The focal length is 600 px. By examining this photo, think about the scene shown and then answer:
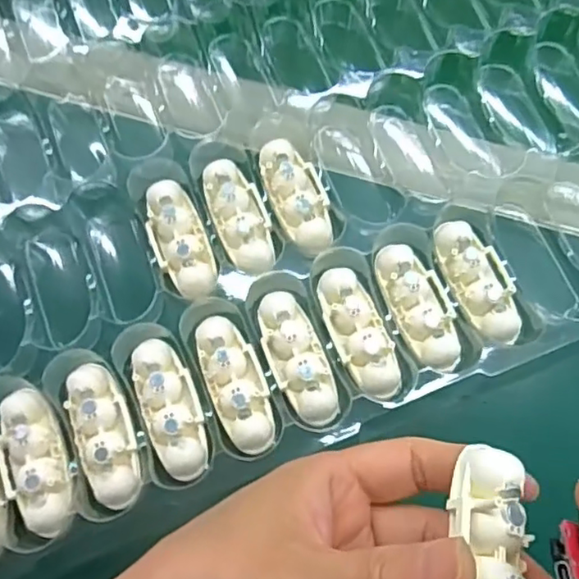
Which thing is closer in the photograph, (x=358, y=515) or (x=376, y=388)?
(x=358, y=515)

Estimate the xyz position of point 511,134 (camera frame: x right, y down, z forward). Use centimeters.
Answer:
(11.7, -8.1, 31.4)

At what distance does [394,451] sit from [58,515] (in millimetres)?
145

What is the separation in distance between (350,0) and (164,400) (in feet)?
0.788

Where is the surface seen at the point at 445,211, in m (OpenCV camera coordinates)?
(0.078, -0.039, 0.299)

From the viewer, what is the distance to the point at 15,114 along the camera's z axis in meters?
0.320

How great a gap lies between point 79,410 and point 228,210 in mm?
115

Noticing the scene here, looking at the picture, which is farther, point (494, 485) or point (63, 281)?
point (63, 281)

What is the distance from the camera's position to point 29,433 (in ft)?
0.848

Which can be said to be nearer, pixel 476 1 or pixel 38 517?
pixel 38 517

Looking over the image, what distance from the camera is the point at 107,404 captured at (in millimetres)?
266

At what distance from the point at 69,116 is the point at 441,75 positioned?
0.690 feet

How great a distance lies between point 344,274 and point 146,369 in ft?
0.330

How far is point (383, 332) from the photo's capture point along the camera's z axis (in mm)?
280

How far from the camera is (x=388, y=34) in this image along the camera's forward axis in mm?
357

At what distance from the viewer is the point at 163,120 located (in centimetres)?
34.6

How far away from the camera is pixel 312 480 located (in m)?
0.203

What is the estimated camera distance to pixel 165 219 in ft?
0.952

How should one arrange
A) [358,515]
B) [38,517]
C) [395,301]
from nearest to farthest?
[358,515] < [38,517] < [395,301]

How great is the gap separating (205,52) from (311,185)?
0.098 meters

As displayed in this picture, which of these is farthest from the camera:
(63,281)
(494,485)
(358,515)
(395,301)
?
(63,281)

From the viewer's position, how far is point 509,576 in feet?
0.521

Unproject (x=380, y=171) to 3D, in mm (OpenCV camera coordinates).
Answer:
(47, -61, 307)
